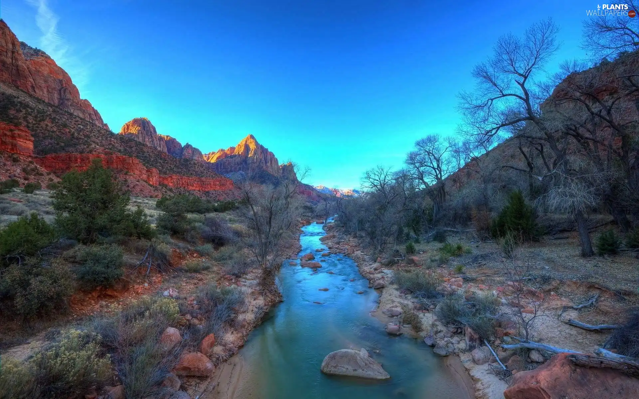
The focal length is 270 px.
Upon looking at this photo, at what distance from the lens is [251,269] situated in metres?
13.5

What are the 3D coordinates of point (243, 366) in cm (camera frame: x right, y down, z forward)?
(-188, 415, 663)

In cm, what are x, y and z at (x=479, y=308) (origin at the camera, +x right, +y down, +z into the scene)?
(453, 310, 760)

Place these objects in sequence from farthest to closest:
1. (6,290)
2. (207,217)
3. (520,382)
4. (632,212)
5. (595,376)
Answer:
(207,217) > (632,212) > (6,290) > (520,382) > (595,376)

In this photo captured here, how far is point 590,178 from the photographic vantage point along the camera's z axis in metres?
9.84

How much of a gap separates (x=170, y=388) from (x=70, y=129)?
43281 mm

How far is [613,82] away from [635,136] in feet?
32.9

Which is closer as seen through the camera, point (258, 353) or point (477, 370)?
point (477, 370)

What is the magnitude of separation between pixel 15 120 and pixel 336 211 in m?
43.7

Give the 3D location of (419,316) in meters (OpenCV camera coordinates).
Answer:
(3.29, 3.86, 8.84)

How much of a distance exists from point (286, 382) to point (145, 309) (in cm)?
397

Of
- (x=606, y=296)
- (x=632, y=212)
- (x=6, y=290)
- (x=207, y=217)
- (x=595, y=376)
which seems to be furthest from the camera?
(x=207, y=217)

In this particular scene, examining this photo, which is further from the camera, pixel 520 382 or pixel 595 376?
pixel 520 382

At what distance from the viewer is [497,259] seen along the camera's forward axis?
921 centimetres

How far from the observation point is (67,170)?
3002 centimetres

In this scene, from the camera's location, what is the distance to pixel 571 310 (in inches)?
270

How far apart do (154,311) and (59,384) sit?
8.76 ft

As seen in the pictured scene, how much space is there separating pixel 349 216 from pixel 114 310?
2672 cm

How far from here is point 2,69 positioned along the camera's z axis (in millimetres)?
39406

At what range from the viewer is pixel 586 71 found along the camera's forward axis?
11.0 m

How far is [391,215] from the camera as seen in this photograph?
18078 mm

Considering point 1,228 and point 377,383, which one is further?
point 1,228

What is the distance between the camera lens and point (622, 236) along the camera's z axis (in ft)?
35.9
